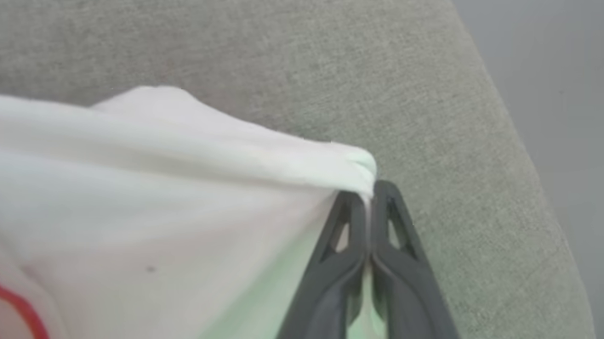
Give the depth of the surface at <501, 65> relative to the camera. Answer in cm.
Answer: Its depth is about 66.2 cm.
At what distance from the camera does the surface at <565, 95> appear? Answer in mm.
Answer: About 674 mm from the camera.
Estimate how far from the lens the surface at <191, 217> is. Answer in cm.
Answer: 12.8 cm or so.
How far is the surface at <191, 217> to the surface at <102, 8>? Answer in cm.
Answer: ~9.7 cm
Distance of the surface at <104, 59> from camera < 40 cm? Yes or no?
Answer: yes
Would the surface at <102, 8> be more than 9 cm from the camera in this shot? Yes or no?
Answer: yes
